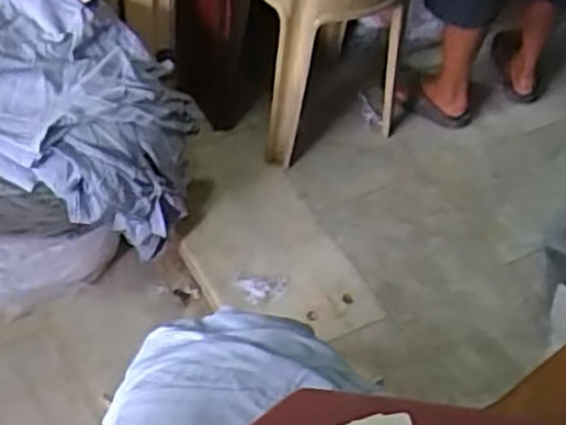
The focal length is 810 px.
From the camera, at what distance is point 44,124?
1.361 meters

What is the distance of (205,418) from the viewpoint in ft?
2.865

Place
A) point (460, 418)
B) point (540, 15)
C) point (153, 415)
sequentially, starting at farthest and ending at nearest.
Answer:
point (540, 15) → point (153, 415) → point (460, 418)

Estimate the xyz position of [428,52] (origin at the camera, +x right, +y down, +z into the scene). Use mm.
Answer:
(370, -408, 2146)

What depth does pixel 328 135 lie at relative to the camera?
6.595 feet

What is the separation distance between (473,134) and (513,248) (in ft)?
1.101

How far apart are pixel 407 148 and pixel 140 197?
0.762 meters

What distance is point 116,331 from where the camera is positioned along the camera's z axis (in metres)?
1.570

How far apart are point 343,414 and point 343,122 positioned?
145.7cm

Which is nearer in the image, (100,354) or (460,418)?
(460,418)

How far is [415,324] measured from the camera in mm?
1604

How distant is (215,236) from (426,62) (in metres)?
0.810

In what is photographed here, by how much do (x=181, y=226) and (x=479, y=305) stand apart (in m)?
0.621

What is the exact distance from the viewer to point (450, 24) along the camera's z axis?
1843 mm

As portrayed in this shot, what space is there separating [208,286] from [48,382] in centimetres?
39.2

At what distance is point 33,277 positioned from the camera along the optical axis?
155.9cm

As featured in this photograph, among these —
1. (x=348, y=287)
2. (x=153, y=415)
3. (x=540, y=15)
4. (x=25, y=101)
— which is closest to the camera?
(x=153, y=415)

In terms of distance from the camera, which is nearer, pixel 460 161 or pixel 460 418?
pixel 460 418

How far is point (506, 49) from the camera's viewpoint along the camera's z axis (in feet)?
7.415

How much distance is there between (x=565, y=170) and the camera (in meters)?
1.873

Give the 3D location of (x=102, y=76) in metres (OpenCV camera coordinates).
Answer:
(-0.328, -0.246, 1.467)

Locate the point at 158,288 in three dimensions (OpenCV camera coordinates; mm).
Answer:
(-257, 156, 1651)

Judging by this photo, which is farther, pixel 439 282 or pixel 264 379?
pixel 439 282
